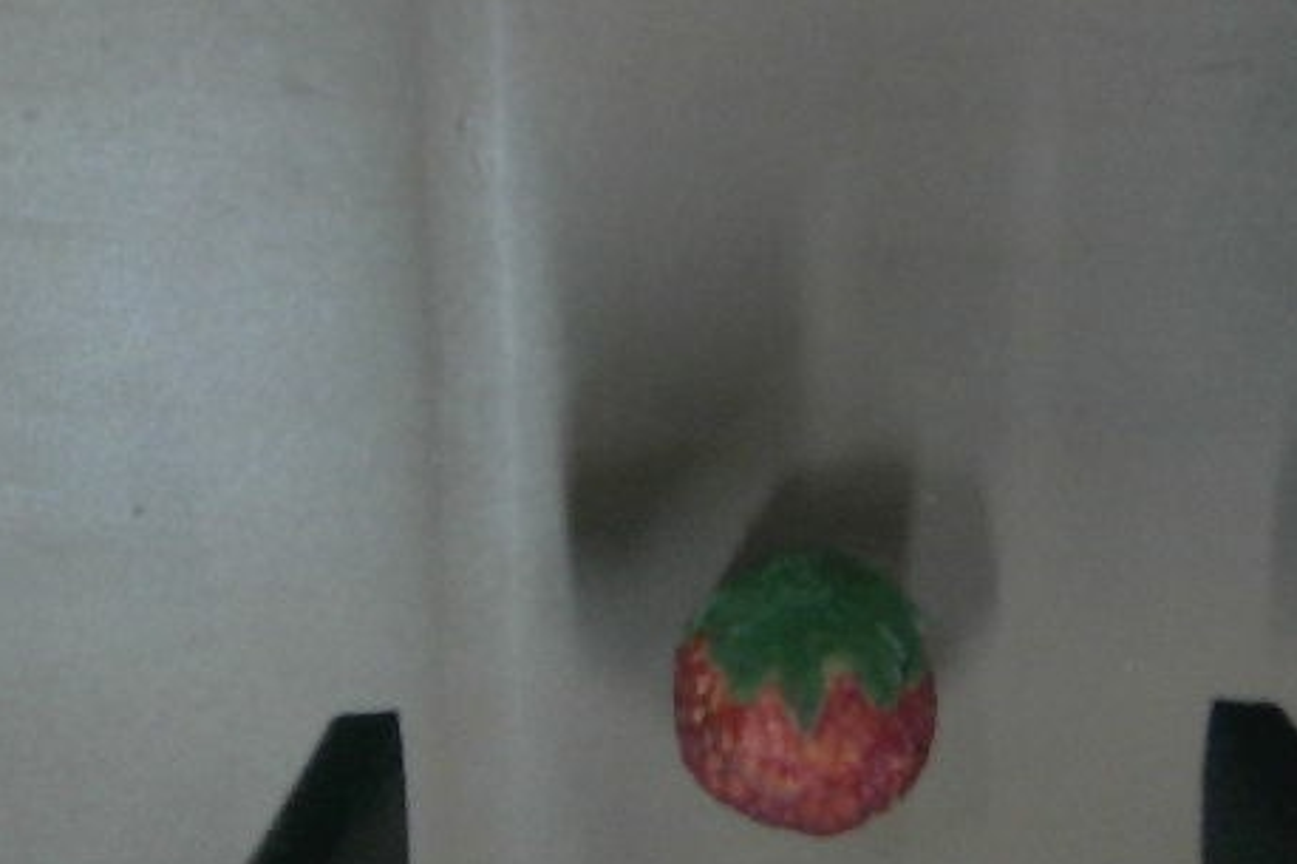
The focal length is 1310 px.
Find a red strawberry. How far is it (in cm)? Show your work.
Location: (802, 681)
Opposite edges: (805, 553), (805, 831)
Size in the image = 831 - 553 = 278 px
True size ≈ 3.2 cm
Distance from the camera = focal length × true size / size in the image = 1310 × 3.2 / 278 = 15.1 cm
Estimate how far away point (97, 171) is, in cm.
16.1
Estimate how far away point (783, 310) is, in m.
0.17
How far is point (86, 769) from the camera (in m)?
0.18
